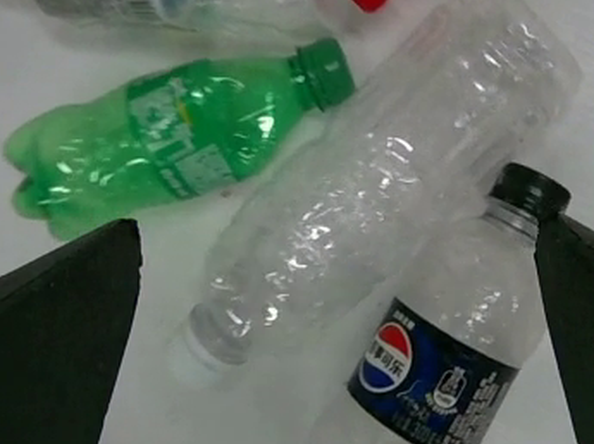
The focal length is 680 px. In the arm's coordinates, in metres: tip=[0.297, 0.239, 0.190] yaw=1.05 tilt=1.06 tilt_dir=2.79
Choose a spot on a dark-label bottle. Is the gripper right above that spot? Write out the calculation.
Dark-label bottle: at (445, 389)
Going straight down, the gripper lands at: (445, 240)
Offset right in the picture: about 0.003 m
Offset up in the picture: about -0.053 m
Picture right, in the arm's axes = (cos(yaw), sin(yaw)) = (cos(1.05), sin(1.05)) = (0.498, 0.867)
Picture up, in the arm's axes = (-sin(yaw), cos(yaw)) = (-0.867, 0.498)
Move = offset right * picture right + offset up * picture up = 0.003 * (0.498, 0.867) + (-0.053) * (-0.867, 0.498) = (0.047, -0.024) m
Goal = tip + move = (0.297, 0.239) + (0.047, -0.024) = (0.344, 0.215) m
Distance to move = sqrt(0.047^2 + (-0.024)^2) = 0.053 m
Lined up (within 0.02 m)? 0.053 >= 0.02, so no
